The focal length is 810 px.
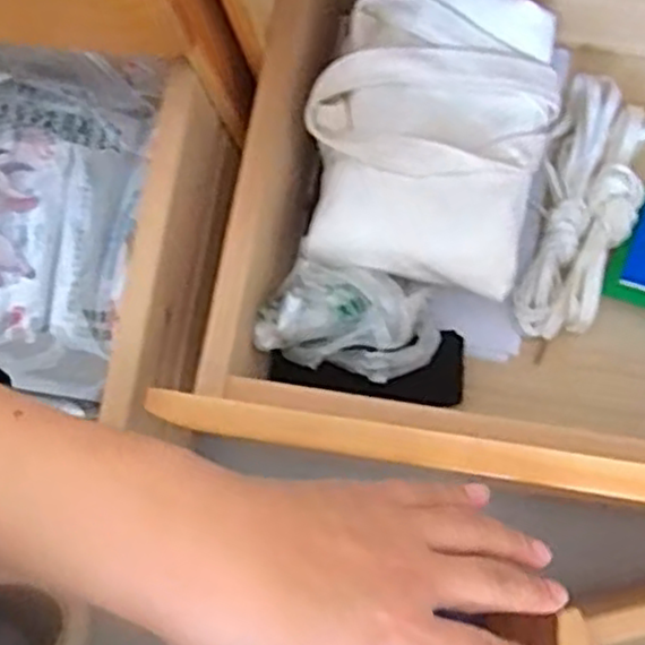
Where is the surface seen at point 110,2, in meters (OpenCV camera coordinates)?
(-0.095, -0.146, 0.398)

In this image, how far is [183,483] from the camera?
24.9cm

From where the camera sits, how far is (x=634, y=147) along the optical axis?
0.49 metres

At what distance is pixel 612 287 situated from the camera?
0.49m

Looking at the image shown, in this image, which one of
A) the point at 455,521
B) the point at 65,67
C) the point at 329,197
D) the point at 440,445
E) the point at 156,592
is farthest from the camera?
the point at 65,67

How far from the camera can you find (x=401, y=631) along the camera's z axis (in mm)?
261

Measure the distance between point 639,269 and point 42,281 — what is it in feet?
1.20

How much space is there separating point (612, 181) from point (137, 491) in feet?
1.18

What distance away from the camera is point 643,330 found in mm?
482

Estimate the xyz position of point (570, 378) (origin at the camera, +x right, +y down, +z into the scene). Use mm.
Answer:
(158, 36, 495)

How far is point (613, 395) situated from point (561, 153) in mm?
159

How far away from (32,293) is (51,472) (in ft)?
0.98

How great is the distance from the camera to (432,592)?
279 mm

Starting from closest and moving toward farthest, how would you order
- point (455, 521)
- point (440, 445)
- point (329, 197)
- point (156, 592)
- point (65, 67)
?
1. point (156, 592)
2. point (455, 521)
3. point (440, 445)
4. point (329, 197)
5. point (65, 67)

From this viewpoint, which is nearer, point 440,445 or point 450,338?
point 440,445

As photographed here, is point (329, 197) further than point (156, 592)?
Yes

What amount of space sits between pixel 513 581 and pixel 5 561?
17.8cm

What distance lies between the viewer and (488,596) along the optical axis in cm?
29.3

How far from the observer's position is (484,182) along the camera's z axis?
0.45 meters

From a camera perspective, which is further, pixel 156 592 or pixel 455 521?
pixel 455 521

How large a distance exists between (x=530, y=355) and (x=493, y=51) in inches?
7.18

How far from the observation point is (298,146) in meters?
0.49

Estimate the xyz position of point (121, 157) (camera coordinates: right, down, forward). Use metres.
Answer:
(-0.120, -0.100, 0.524)
